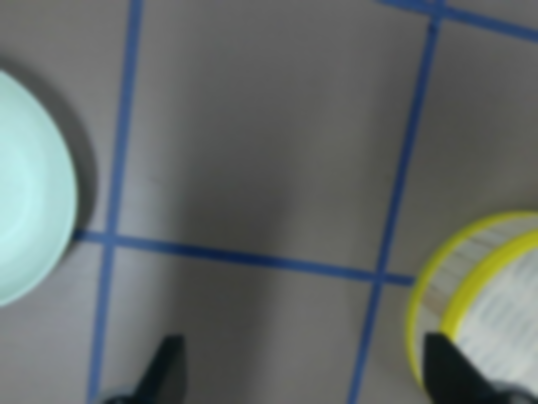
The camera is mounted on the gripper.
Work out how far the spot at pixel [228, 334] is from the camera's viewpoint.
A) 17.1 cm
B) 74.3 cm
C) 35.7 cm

C)

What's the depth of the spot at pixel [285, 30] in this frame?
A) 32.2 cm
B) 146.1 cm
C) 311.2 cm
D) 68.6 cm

A)

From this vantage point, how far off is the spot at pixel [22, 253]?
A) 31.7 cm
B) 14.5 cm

A)

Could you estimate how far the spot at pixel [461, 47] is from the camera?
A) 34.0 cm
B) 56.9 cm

A)

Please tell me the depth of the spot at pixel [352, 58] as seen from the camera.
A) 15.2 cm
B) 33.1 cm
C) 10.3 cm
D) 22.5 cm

B)

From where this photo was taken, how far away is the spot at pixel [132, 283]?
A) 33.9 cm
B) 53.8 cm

A)

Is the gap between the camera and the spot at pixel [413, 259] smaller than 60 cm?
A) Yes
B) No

A)

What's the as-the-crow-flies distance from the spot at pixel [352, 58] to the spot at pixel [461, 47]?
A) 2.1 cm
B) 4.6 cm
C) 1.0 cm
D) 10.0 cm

D)

